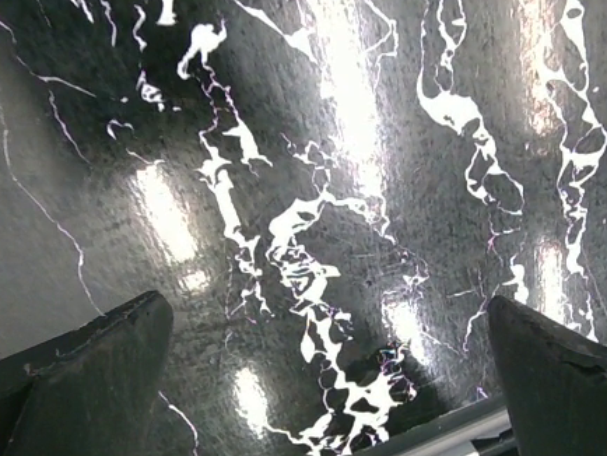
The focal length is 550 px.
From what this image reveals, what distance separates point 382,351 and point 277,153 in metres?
0.119

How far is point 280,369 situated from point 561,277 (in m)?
0.156

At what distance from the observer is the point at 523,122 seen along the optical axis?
0.773ft

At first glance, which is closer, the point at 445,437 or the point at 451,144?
the point at 451,144

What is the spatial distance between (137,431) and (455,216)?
0.172 meters

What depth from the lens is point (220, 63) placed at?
0.197 m

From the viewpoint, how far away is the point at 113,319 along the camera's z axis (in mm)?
119

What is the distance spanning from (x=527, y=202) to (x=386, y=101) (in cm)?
9.2

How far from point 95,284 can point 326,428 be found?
142mm

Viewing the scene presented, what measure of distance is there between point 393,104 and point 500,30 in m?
0.052

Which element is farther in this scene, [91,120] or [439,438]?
[439,438]

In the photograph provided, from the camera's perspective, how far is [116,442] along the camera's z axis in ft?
0.369

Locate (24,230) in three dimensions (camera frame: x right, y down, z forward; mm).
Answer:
(-102, 1, 206)

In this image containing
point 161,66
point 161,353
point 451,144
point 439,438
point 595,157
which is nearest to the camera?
point 161,353

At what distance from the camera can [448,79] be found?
8.62 inches

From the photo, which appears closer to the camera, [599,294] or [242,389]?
[242,389]

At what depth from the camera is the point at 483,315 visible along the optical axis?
0.280 metres

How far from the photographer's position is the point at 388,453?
1.021 feet

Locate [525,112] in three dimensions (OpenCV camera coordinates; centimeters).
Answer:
(9.7, -5.1, 23.4)

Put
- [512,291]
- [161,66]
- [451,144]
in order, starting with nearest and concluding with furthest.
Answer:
[161,66] → [451,144] → [512,291]

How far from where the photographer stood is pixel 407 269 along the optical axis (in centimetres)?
25.5

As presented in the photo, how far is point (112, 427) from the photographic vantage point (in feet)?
0.363

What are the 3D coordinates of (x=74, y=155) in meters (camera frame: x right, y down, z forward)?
(-0.081, -0.026, 0.199)
